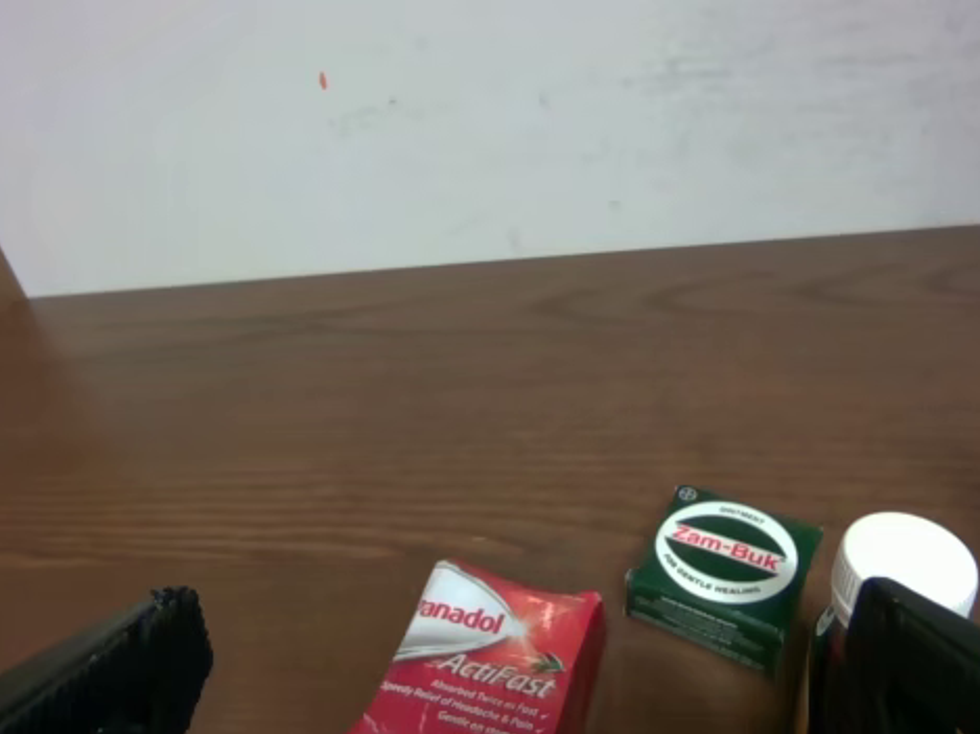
(1) check: width of the green Zam-Buk tin box at (x=726, y=576) < 10 cm?
A) Yes B) No
Solution: A) Yes
(2) Depth of the red Panadol ActiFast packet at (x=487, y=670) from the viewer?
A) 45.6 cm B) 16.5 cm C) 32.5 cm D) 23.2 cm
Solution: D) 23.2 cm
